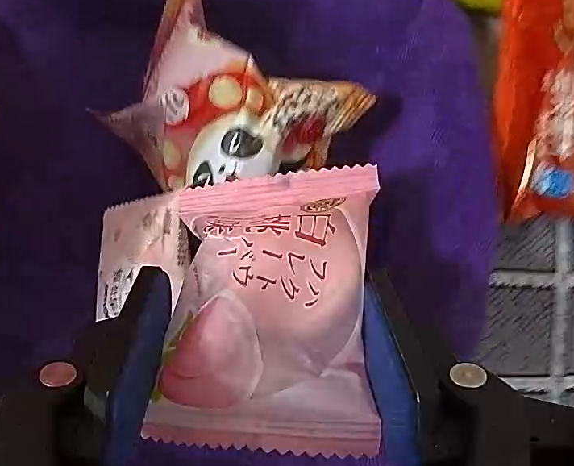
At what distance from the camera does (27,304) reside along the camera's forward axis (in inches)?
7.17

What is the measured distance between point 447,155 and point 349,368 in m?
0.080

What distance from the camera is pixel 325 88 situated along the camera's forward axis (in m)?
0.150

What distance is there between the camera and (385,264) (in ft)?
0.500

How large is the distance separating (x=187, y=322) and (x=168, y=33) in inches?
4.10

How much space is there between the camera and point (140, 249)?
15.8cm

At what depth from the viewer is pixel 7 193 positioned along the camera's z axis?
195 mm

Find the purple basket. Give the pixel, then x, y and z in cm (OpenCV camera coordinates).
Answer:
(27,57), at (-12.9, -8.3, 21.0)

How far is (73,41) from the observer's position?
0.206 m

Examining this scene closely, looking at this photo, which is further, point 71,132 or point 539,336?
point 71,132

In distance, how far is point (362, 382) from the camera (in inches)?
4.05

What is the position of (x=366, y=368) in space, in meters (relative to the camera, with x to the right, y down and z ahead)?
(0.017, 0.029, 0.103)

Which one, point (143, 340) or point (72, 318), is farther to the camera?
point (72, 318)

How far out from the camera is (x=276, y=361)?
105 mm

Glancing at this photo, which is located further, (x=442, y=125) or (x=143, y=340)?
(x=442, y=125)

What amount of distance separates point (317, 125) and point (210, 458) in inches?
4.70

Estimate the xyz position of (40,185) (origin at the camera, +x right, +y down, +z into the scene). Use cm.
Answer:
(-10.6, -1.8, 19.5)

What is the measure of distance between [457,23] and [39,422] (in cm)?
17.5

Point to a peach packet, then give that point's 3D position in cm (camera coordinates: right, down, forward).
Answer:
(276, 316), at (-0.2, 1.8, 10.9)
